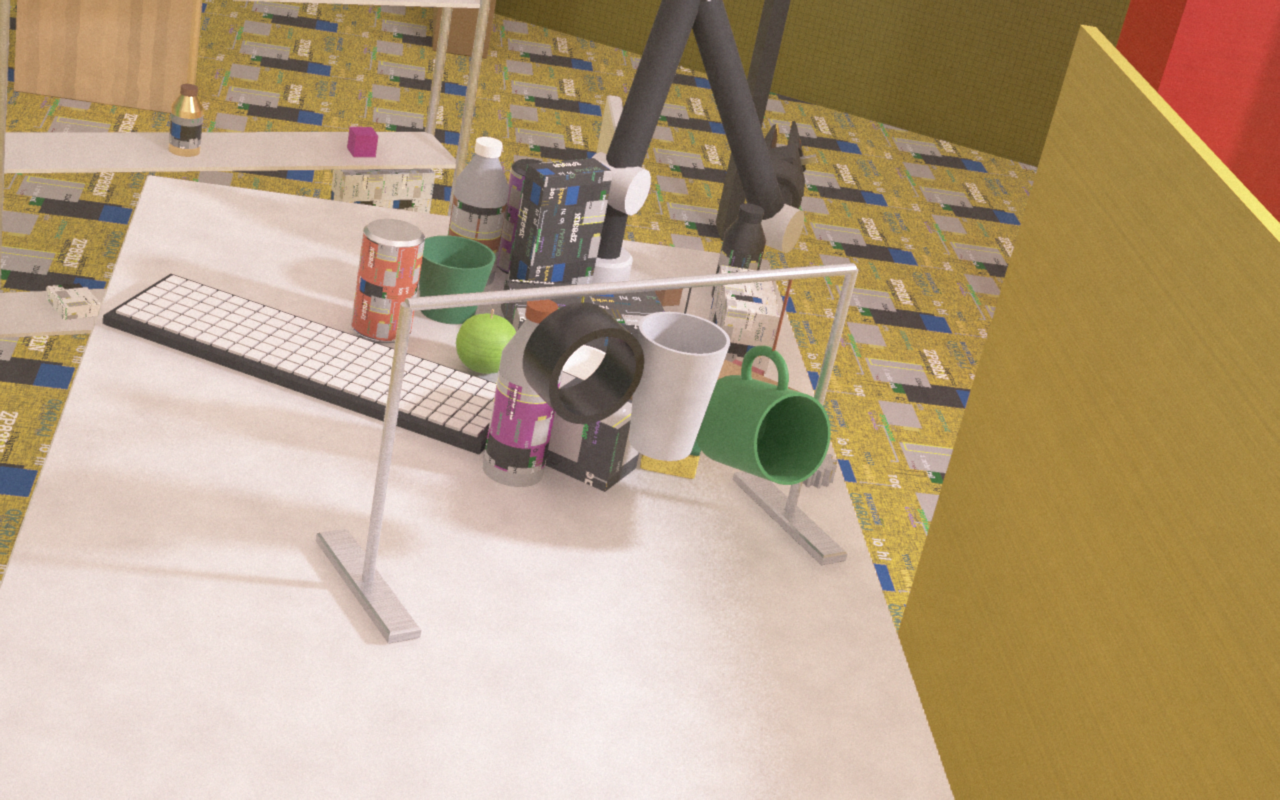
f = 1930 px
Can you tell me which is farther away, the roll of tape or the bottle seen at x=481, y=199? the bottle
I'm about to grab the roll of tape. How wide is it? approx. 0.10 m
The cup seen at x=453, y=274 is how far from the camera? approx. 2.13 m
